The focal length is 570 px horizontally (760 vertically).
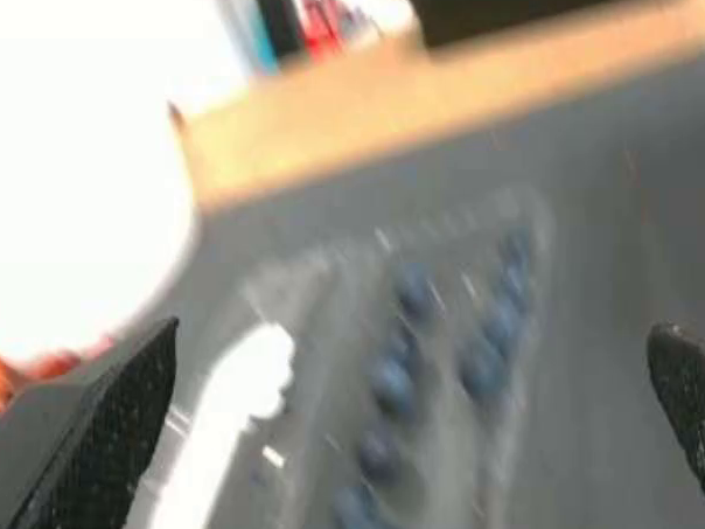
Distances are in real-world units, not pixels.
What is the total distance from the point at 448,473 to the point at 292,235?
0.24 metres

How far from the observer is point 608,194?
334 millimetres

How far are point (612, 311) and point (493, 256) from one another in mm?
80

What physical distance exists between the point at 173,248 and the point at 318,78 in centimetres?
27.7

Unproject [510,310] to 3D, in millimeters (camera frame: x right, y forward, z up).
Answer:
(86, 304, -19)

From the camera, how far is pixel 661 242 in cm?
29.3

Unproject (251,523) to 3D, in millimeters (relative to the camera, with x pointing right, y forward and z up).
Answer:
(-51, 281, -99)

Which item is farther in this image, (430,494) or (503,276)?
(503,276)

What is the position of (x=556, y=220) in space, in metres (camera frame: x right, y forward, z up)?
(0.123, 0.339, 0.019)

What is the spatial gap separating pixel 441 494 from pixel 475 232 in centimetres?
15.1

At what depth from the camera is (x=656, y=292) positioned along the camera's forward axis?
27.2 cm

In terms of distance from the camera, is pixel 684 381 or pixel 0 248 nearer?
pixel 684 381

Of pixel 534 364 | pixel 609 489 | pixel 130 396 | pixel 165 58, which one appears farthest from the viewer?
pixel 165 58

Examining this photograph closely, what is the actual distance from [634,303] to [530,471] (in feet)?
0.29

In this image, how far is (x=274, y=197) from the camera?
1.665 ft

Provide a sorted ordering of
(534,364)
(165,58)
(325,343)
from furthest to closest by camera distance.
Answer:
1. (165,58)
2. (325,343)
3. (534,364)

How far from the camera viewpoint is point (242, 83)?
0.86 m

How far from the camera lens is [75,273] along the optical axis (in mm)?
395

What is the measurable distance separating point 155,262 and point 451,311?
23.8 cm

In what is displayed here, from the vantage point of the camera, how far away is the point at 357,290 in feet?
1.22

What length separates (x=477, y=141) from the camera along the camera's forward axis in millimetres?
434

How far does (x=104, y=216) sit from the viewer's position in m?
0.40
